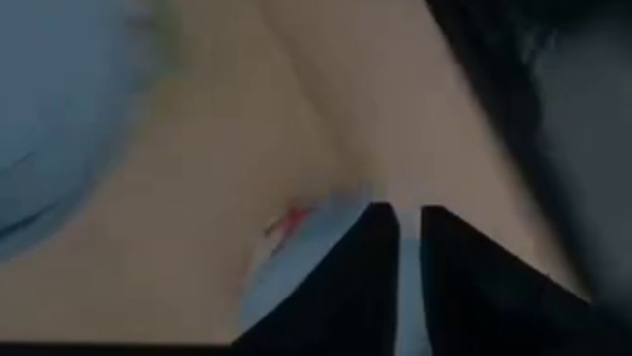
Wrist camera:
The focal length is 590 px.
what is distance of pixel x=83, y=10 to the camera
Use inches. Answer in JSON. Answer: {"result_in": 3.7}
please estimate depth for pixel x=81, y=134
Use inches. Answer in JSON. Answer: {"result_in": 3.9}
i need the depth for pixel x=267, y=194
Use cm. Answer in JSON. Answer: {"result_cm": 23.0}
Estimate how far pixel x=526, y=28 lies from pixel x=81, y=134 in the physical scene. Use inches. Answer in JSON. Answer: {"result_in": 6.9}
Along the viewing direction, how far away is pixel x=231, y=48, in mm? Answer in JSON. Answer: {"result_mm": 213}
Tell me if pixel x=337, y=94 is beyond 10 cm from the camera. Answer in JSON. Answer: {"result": true}
